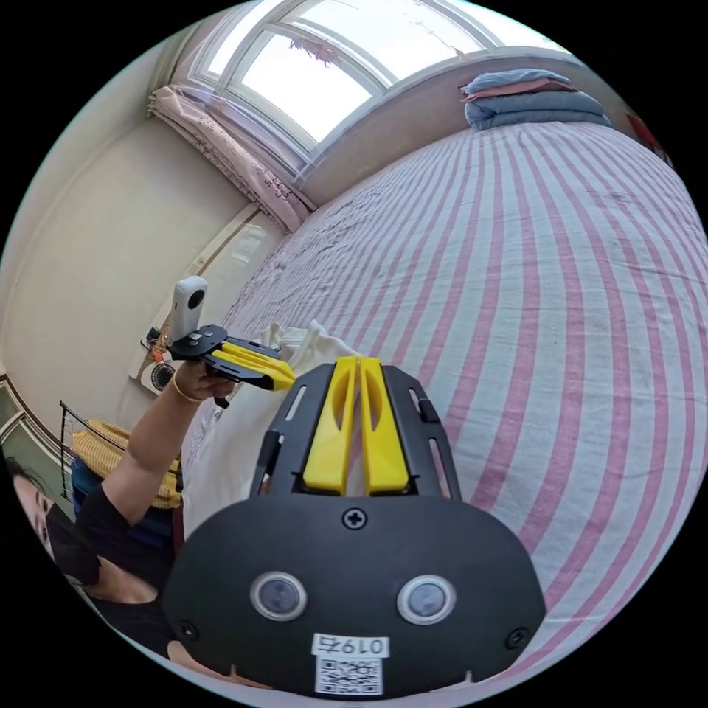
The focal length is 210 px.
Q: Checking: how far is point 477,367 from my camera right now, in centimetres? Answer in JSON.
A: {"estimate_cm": 15.8}
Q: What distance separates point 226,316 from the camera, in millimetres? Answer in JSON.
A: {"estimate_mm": 1748}
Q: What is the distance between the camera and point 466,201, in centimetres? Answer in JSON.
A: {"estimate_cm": 28.9}
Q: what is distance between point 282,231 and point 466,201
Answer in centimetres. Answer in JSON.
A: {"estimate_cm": 236.7}
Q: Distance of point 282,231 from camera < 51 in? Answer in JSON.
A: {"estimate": false}
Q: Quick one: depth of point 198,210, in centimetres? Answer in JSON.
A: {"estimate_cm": 145.3}
